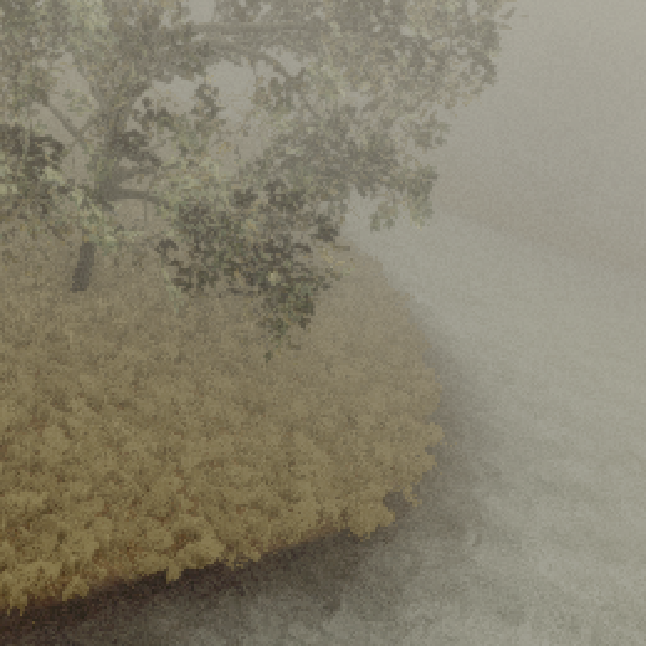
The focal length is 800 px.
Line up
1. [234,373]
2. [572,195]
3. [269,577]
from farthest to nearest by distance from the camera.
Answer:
[572,195]
[234,373]
[269,577]

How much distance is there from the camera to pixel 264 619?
12.8m

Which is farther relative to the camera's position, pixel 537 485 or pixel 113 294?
pixel 537 485

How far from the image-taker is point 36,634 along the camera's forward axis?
10.5 meters

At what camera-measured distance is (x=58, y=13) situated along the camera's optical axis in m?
14.3

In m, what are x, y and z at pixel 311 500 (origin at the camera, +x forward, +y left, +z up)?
(15.53, 0.28, -3.54)

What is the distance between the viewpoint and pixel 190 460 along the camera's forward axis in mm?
15184

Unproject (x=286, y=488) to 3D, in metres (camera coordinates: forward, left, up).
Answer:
(15.88, 0.78, -3.37)

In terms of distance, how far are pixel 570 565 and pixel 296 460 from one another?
23.0 feet

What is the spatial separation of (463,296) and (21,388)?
955 inches

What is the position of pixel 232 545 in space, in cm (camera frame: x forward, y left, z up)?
(1407, 168, -407)

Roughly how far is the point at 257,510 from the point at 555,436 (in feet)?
44.8

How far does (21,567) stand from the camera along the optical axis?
426 inches

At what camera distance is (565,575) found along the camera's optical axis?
1834cm

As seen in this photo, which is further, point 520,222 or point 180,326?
point 520,222

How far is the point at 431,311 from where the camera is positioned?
104 feet

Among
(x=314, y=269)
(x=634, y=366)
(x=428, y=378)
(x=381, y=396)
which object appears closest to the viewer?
(x=314, y=269)

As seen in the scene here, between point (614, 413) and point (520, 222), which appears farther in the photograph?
point (520, 222)

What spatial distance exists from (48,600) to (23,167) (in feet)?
22.7
